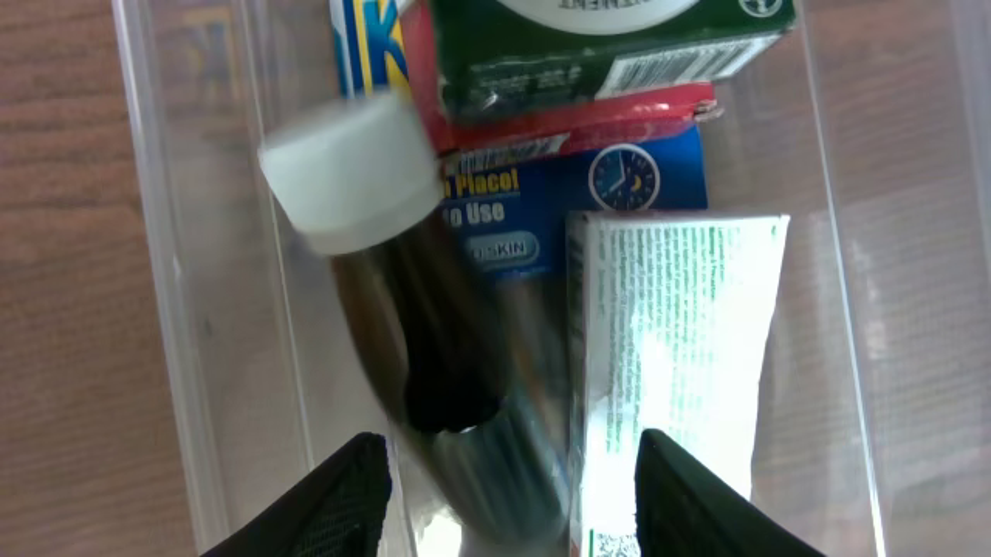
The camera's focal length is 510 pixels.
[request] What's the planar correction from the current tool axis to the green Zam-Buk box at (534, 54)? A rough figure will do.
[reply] Right 7 millimeters; up 69 millimeters
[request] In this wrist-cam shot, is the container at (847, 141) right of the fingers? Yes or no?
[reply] Yes
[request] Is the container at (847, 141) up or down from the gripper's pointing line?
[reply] Up
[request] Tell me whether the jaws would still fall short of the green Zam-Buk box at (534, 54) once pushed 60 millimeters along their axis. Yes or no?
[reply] No
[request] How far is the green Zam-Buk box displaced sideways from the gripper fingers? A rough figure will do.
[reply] Right 7 millimeters
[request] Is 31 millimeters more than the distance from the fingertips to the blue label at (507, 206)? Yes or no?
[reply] No
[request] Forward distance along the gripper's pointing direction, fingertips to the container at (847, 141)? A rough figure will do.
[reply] About 114 millimeters
